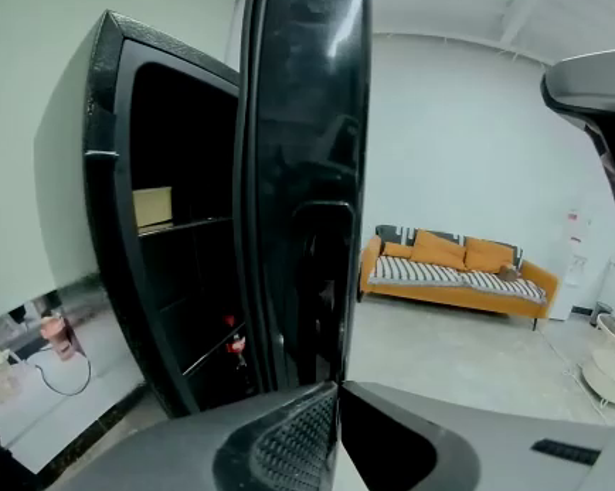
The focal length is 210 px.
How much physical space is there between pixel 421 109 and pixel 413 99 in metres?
0.135

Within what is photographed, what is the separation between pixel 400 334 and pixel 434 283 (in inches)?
19.29

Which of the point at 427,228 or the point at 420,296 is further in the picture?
the point at 427,228

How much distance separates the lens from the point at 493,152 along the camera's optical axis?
1611mm

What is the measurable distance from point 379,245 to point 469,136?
1.474 meters

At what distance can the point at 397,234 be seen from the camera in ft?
6.831

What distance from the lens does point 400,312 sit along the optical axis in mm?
1582

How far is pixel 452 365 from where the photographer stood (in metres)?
1.003

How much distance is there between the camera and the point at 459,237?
1840 millimetres

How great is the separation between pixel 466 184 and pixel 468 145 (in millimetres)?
408

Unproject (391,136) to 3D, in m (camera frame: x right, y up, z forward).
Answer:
(0.827, 1.141, 1.985)

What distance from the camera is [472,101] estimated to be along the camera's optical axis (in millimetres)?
1580

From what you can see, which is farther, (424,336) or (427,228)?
(427,228)

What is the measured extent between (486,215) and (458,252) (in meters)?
0.560

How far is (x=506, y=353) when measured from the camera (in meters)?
0.995

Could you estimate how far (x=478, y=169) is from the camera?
1.715 m

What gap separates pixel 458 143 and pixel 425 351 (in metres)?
1.987

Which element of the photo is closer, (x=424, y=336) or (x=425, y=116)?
(x=424, y=336)

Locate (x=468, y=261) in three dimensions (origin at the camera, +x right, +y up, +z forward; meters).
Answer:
(1.482, -0.111, 1.642)

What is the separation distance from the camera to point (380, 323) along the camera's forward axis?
1.463m

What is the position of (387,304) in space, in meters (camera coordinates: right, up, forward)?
(0.681, -0.505, 1.683)
